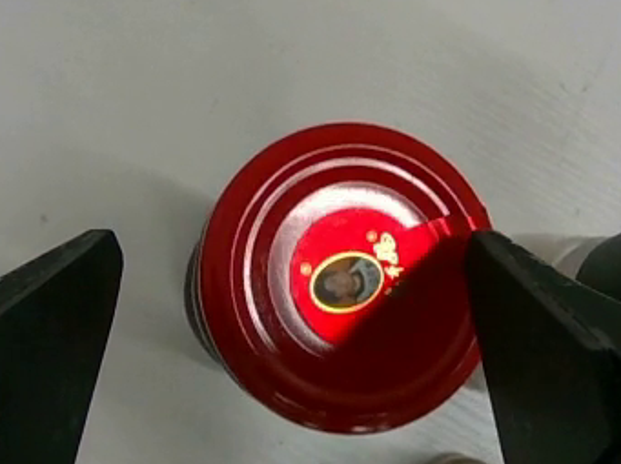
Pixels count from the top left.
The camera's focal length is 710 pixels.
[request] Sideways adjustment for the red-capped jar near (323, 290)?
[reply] 0.007 metres right.
